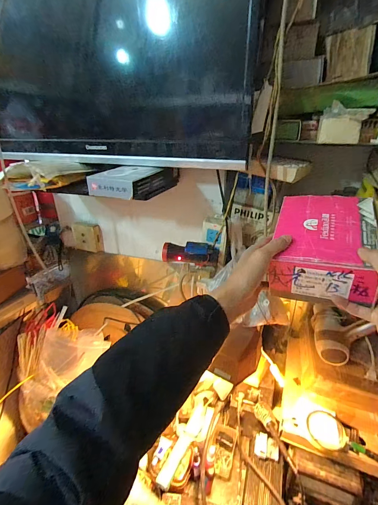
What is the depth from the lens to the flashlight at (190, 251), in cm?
61.7
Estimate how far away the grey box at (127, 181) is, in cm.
53.8
